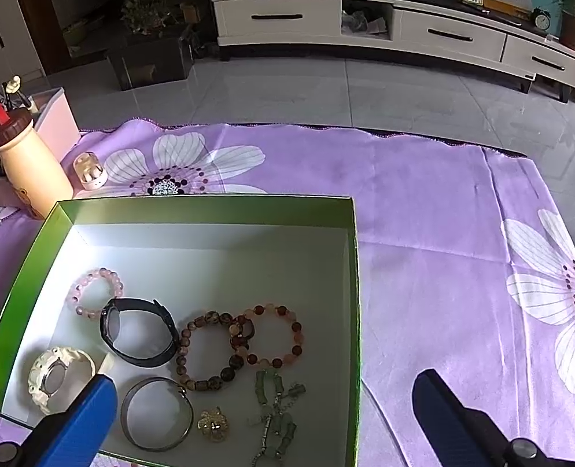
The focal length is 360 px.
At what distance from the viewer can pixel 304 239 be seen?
1.022 ft

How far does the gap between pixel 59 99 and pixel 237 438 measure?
1.674 feet

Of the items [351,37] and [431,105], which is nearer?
[431,105]

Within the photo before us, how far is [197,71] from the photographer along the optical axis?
1645 mm

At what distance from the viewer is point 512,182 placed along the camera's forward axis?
399 mm

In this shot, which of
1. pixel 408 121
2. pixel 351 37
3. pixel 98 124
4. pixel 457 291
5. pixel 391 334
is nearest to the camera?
pixel 391 334

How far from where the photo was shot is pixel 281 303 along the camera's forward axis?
0.296 m

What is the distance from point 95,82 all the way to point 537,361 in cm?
226.2

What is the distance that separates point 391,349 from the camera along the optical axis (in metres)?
0.267

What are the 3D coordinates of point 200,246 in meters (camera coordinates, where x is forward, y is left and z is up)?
(0.330, 0.082, -0.011)

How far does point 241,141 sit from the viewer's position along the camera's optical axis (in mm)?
454

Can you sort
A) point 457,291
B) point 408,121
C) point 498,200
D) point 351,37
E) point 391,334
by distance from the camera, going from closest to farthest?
point 391,334
point 457,291
point 498,200
point 408,121
point 351,37

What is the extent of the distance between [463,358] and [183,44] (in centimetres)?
170.1

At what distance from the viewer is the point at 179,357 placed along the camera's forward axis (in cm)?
26.2

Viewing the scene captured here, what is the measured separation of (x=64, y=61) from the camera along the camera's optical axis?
210.7cm

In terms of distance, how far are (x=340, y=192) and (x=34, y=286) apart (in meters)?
0.322

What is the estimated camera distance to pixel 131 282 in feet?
1.028

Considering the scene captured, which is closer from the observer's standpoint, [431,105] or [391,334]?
[391,334]

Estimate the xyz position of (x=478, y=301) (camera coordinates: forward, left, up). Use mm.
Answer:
(292, -177, -58)

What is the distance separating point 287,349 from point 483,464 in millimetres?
221

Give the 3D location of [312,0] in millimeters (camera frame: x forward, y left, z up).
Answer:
(1388, -130, 1082)

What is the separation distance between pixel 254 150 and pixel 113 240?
0.204 meters

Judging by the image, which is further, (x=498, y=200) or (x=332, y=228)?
(x=498, y=200)
